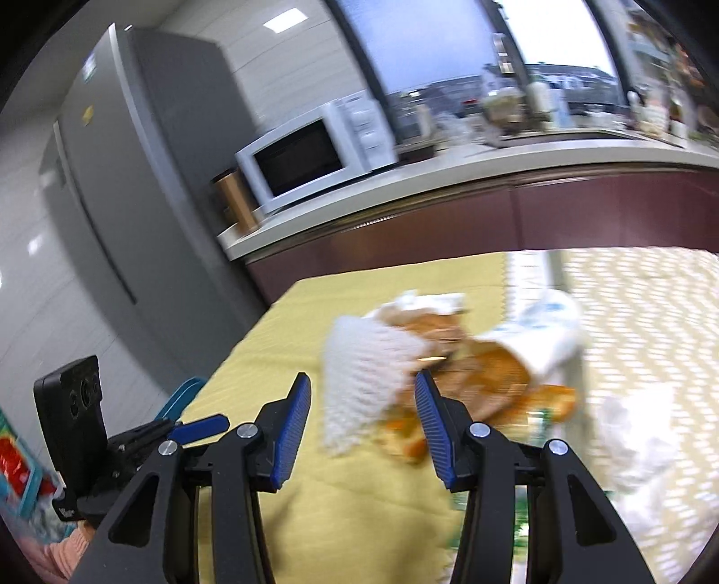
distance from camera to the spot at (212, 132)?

approx. 70.1 cm

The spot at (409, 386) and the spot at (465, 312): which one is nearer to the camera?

the spot at (409, 386)

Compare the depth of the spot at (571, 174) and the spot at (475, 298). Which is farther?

the spot at (571, 174)

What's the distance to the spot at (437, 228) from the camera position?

approx. 59.9 cm

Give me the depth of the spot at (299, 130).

approx. 67.1 cm

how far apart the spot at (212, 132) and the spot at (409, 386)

approx. 100.3 cm

